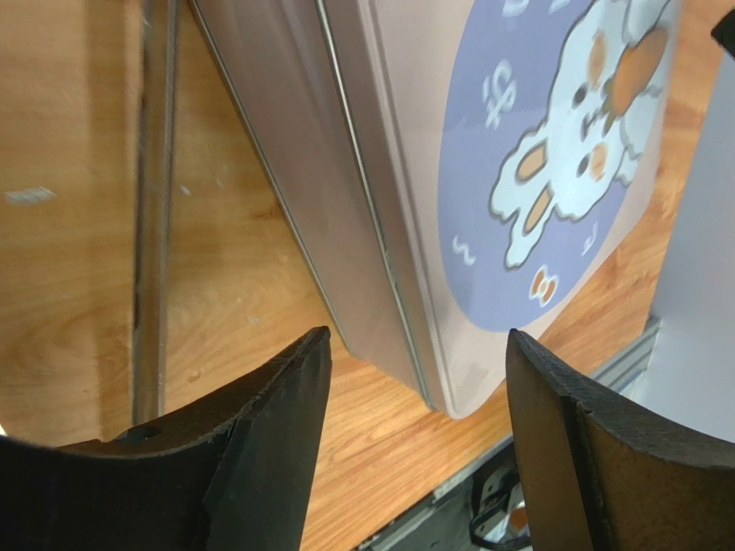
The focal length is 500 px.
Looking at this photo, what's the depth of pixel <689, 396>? 61.4cm
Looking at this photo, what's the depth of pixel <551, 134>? 16.6cm
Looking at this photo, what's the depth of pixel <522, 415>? 12.1cm
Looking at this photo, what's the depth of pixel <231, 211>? 16.9cm
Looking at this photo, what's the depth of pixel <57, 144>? 13.2cm
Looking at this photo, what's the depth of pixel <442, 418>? 30.6cm
